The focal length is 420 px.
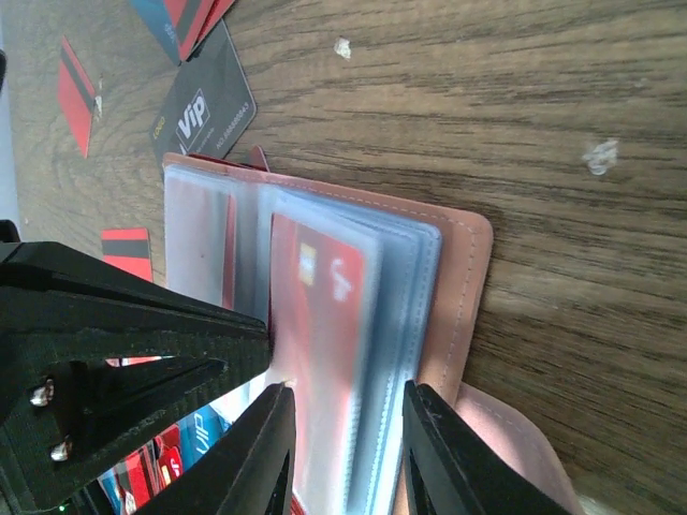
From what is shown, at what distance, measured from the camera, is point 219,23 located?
163mm

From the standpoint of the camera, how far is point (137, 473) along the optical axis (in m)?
0.28

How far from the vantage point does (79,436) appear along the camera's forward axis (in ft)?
0.41

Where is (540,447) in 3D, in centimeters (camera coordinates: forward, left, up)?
(8.8, -4.2, -4.1)

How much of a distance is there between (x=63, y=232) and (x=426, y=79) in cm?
38.8

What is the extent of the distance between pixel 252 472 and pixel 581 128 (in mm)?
84

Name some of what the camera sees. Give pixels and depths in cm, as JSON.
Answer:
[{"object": "dark grey card", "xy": [203, 107], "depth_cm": 17.8}, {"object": "top sleeve", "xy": [321, 310], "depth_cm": 11.3}]

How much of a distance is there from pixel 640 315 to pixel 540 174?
1.27 inches

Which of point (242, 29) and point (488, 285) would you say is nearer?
point (488, 285)

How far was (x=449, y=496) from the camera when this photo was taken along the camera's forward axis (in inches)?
2.46

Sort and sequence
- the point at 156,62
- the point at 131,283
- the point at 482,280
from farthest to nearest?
the point at 156,62 → the point at 131,283 → the point at 482,280

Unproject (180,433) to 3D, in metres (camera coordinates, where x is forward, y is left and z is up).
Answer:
(0.225, 0.087, -0.096)

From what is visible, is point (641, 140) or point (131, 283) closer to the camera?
point (641, 140)

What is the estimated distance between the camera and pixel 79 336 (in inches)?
4.18

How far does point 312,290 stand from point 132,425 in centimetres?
7.2

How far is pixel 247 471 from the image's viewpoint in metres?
0.06

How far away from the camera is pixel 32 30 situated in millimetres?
385

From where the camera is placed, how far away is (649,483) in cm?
7.7
